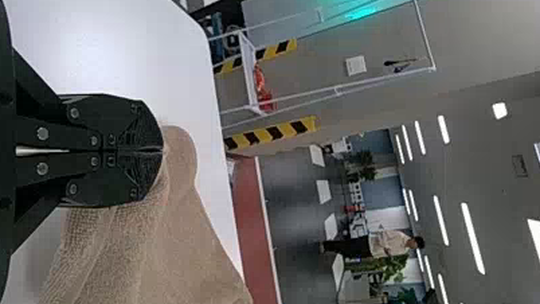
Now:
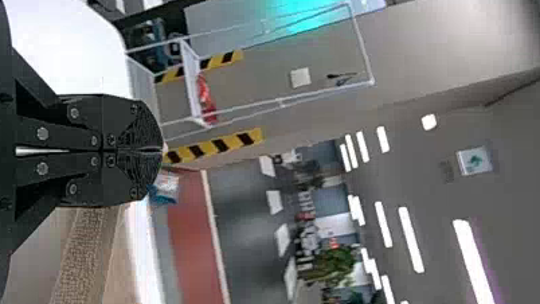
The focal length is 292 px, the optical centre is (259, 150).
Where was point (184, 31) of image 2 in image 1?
[241, 23]
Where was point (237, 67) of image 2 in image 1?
[291, 57]
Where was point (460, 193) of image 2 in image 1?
[536, 189]
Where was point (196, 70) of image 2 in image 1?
[253, 60]
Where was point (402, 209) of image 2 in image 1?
[465, 205]
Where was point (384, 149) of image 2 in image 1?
[446, 140]
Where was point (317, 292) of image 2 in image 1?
[365, 285]
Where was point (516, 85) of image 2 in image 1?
out of view
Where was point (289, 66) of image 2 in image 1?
[344, 54]
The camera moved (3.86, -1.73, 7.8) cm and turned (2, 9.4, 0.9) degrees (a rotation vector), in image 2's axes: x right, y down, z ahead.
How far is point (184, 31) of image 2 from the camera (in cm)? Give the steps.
Same point in image 1: (241, 23)
Lens distortion: small
With the camera's turn undone = (241, 23) rotated by (-2, -9.4, -0.9) degrees = (191, 33)
Disparity in x = 191 − 184 = 7 px, too small to triangulate
Estimated depth ≈ 241.0 cm
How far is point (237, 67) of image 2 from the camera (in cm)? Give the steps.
Same point in image 1: (291, 57)
Lens distortion: small
With the camera's turn undone = (291, 57) rotated by (-2, -9.4, -0.9) degrees = (242, 68)
Disparity in x = 242 − 237 = 5 px, too small to triangulate
Estimated depth ≈ 215.1 cm
